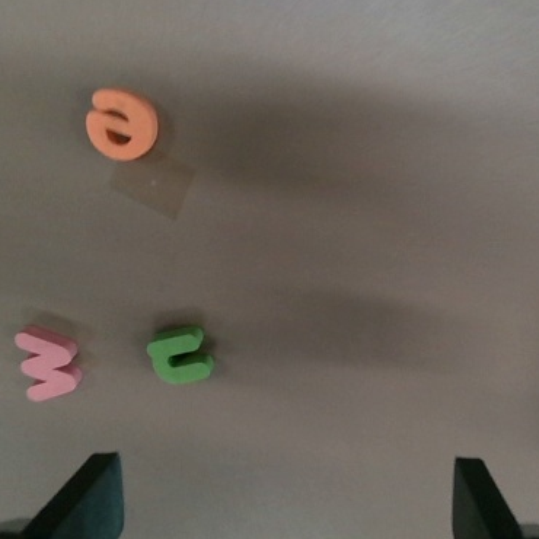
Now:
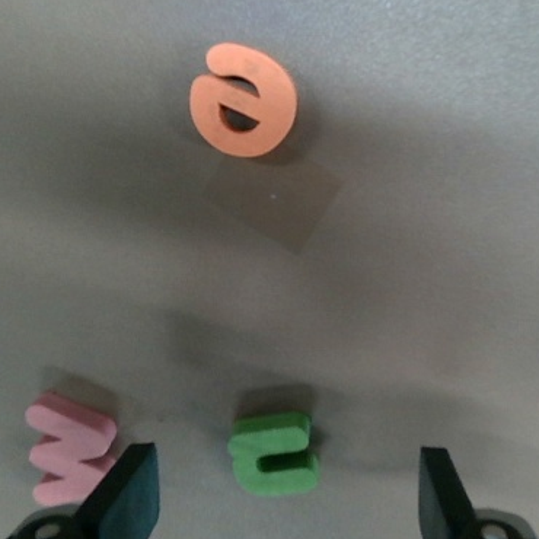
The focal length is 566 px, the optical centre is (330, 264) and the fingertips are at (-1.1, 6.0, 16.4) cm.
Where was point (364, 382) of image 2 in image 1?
[234, 301]
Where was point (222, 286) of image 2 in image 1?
[129, 245]
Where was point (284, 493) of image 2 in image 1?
[189, 380]
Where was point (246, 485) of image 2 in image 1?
[163, 376]
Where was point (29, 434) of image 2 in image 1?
[19, 353]
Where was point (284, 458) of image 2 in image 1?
[185, 356]
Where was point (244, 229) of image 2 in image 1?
[137, 206]
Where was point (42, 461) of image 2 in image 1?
[30, 370]
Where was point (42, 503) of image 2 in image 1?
[33, 399]
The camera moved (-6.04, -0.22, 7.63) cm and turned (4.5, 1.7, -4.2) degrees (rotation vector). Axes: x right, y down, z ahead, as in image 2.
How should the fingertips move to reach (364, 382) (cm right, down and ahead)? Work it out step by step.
In image 1: (234, 301)
Lens distortion: small
With the camera's turn undone = (234, 301) rotated by (-4.5, -1.7, 4.2) degrees = (212, 338)
Shift in x = 212 - 364 = -152 px
Pixels from centre = 212 - 330 = -118 px
Depth = (focal length × move right - pixels from centre × move ahead) / shift = (566 × (-6.04) - (-118) × 7.63) / (-152) = (-3418.64 - (-900.34)) / (-152) = -2518.3 / (-152) = 16.6 cm
Right of the camera = (x - centre x) × depth / focal length = (364 - 330) × 16.6 / 566 = 1.0 cm
Down from the camera = (y - centre y) × depth / focal length = (382 - 264) × 16.6 / 566 = 3.5 cm
From the fingertips = (right, down, depth) - fingertips = (1.0, 3.5, 16.6) - (-1.1, 6.0, 16.4) = (2.1, -2.5, 0.2) cm
Would the fingertips close on that exact spot? no
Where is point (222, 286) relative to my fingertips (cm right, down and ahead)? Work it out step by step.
In image 1: (129, 245)
Lens distortion: small
With the camera's turn undone = (129, 245) rotated by (-4.5, -1.7, 4.2) degrees = (110, 274)
Shift in x = 110 - 222 = -112 px
Pixels from centre = 110 - 330 = -220 px
Depth = (focal length × move right - pixels from centre × move ahead) / shift = (566 × (-6.04) - (-220) × 7.63) / (-112) = (-3418.64 - (-1678.6)) / (-112) = -1740.04 / (-112) = 15.5 cm
Right of the camera = (x - centre x) × depth / focal length = (222 - 330) × 15.5 / 566 = -3.0 cm
Down from the camera = (y - centre y) × depth / focal length = (286 - 264) × 15.5 / 566 = 0.6 cm
From the fingertips = (right, down, depth) - fingertips = (-3.0, 0.6, 15.5) - (-1.1, 6.0, 16.4) = (-1.9, -5.4, -0.9) cm
Would the fingertips close on that exact spot? no
